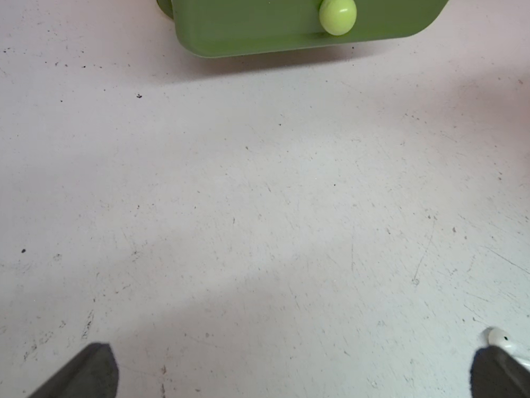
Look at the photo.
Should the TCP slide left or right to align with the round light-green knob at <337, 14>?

right

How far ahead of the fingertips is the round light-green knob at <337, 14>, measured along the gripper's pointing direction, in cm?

17.3 centimeters

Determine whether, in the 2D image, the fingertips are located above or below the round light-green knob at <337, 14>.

below

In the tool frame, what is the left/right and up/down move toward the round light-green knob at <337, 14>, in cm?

right 2.2 centimeters; up 6.6 centimeters

